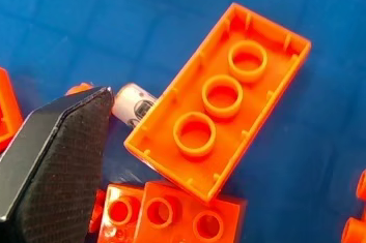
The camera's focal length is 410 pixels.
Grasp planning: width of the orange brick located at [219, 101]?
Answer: 3.1 cm
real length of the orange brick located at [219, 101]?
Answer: 6.0 cm
